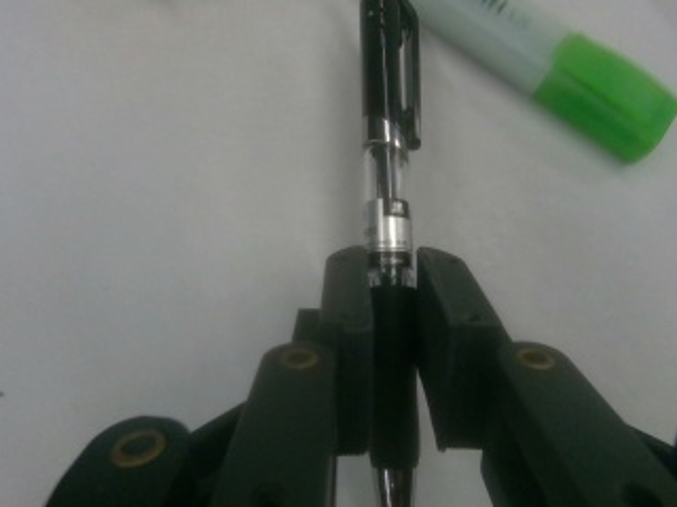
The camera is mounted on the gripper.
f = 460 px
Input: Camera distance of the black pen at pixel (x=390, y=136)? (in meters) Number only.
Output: 0.102
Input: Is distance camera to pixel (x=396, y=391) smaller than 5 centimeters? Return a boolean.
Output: False
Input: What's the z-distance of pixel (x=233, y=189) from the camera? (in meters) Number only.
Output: 0.140
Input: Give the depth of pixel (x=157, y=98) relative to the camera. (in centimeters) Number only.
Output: 14.6
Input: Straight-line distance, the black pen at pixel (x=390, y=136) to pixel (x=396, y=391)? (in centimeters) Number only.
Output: 5.4
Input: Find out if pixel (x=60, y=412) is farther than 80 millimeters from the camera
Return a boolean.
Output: True
